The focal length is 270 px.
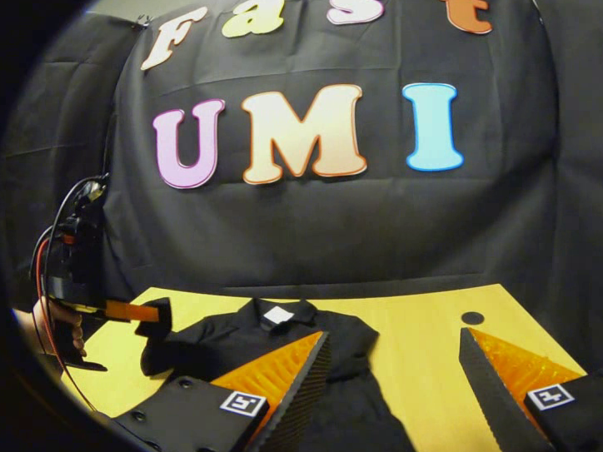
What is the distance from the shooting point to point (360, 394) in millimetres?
333

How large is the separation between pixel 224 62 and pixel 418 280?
1022 mm

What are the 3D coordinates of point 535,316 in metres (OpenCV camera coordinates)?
(0.867, 0.408, 0.716)

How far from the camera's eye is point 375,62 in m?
0.661

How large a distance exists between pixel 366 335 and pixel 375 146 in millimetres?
543

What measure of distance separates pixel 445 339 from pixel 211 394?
49.3 cm

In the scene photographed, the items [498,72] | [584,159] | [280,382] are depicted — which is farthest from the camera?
[498,72]

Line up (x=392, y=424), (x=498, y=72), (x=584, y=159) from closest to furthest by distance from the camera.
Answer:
1. (x=392, y=424)
2. (x=584, y=159)
3. (x=498, y=72)

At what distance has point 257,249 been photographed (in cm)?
82.9

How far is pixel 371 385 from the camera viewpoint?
0.352 metres

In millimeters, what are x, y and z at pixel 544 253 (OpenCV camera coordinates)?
(811, 103, 661)

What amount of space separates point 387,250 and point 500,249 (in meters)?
0.386

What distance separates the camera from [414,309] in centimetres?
55.4

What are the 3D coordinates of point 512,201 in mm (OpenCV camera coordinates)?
(637, -99, 659)

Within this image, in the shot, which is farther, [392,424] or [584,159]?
[584,159]

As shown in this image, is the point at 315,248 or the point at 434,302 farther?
the point at 315,248

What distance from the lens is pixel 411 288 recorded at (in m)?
0.788

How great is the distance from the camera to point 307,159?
29.21 inches

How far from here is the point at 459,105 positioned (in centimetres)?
62.5

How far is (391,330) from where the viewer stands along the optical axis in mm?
495

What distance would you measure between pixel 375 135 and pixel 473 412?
0.745m

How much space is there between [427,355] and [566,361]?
26.4 centimetres

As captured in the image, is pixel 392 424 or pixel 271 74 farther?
pixel 271 74
